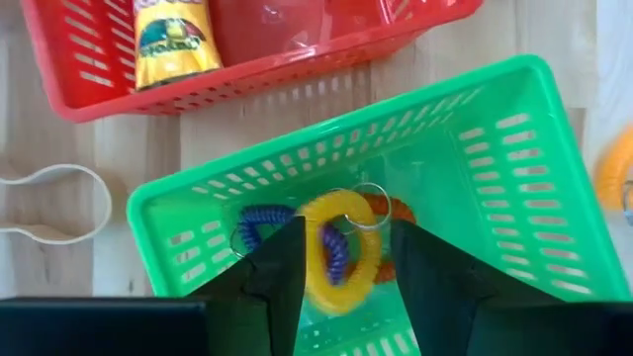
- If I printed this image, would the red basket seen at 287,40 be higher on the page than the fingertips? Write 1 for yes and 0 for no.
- 1.
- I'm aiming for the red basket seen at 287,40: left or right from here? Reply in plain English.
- The red basket seen at 287,40 lies to the gripper's left.
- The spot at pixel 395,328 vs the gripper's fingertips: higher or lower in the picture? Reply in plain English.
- In the picture, the spot at pixel 395,328 appears lower than the gripper's fingertips.
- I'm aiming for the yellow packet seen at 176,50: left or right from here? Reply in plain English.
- The yellow packet seen at 176,50 lies to the gripper's left.
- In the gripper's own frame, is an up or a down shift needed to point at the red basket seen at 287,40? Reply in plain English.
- For pointing at the red basket seen at 287,40, the required vertical shift in the gripper's own frame is up.
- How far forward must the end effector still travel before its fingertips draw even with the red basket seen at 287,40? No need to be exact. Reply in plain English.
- The axial distance from the jaws to the red basket seen at 287,40 is 0.08 m.
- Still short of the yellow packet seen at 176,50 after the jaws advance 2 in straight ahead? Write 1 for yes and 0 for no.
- 0
